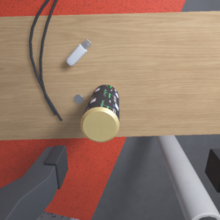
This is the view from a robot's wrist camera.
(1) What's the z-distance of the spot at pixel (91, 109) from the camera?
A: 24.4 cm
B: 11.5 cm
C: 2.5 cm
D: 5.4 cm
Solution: A
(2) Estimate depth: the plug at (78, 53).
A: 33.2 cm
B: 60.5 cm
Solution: A
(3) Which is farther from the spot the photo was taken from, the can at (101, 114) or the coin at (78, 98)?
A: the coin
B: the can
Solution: A
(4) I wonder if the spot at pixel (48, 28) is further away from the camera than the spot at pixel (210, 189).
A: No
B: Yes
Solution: A
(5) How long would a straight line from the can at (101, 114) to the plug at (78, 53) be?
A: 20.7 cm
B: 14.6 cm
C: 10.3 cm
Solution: B
